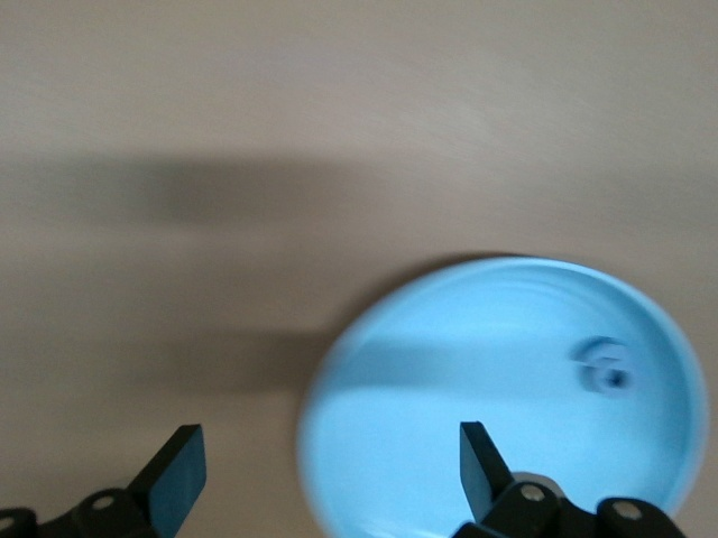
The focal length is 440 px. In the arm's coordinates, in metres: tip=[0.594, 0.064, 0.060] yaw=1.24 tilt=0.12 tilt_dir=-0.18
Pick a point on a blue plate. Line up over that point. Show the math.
Blue plate: pixel (579, 376)
Going straight down, the gripper lands at: (335, 378)
Gap right in the picture ≈ 0.131 m
Gap up in the picture ≈ -0.014 m
Picture right, in the arm's axes = (cos(yaw), sin(yaw)) = (cos(1.24), sin(1.24)) = (0.325, 0.946)
Picture up, in the arm's axes = (-sin(yaw), cos(yaw)) = (-0.946, 0.325)
Move = gap right * picture right + gap up * picture up = 0.131 * (0.325, 0.946) + (-0.014) * (-0.946, 0.325) = (0.056, 0.119) m
Target = tip + move = (0.594, 0.064) + (0.056, 0.119) = (0.650, 0.183) m
Distance to move = sqrt(0.056^2 + 0.119^2) = 0.132 m
Already lined up (within 0.02 m)? 0.132 >= 0.02, so no
